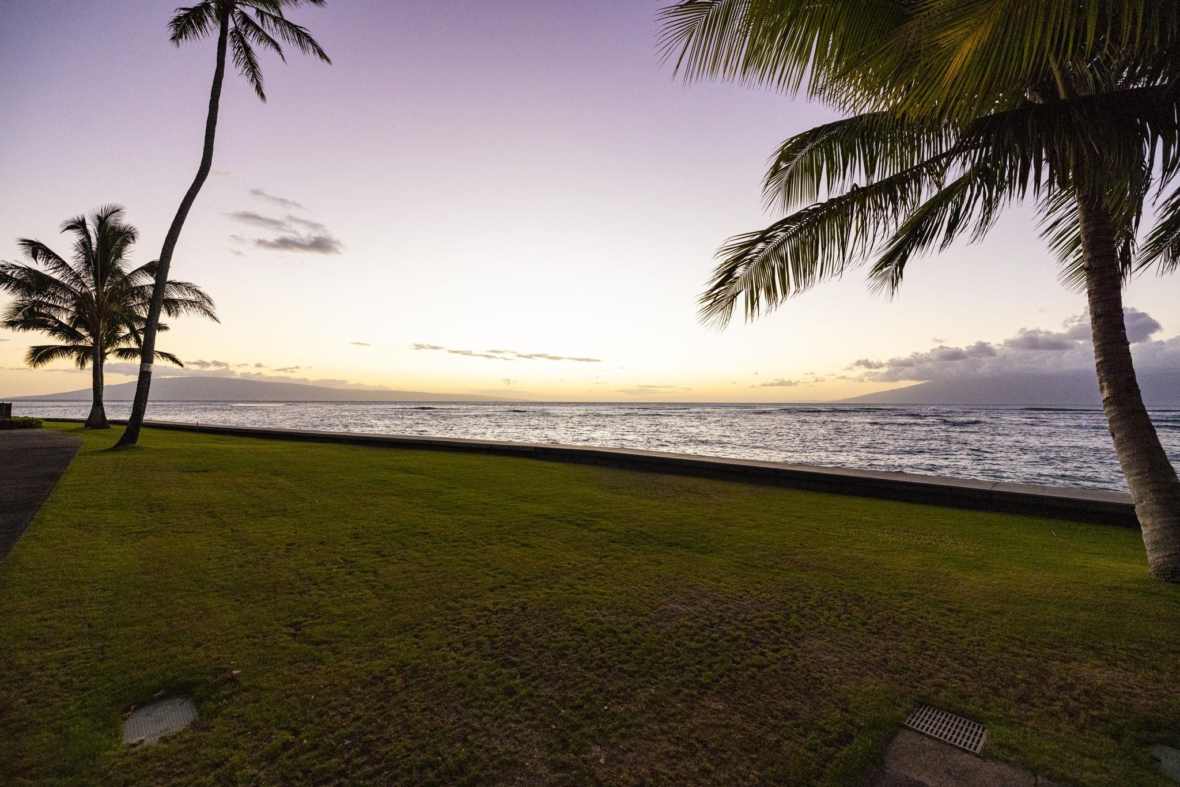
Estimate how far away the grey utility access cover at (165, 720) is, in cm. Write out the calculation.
Edges: (122, 734), (196, 707)
True size: about 35.0 cm
Size in pixels = sqrt((196 - 122)^2 + (734 - 707)^2) = 79 px
Focal length: about 500 px
Depth = focal length * true size / size in pixels = 500 * 35.0 / 79 = 221.5 cm
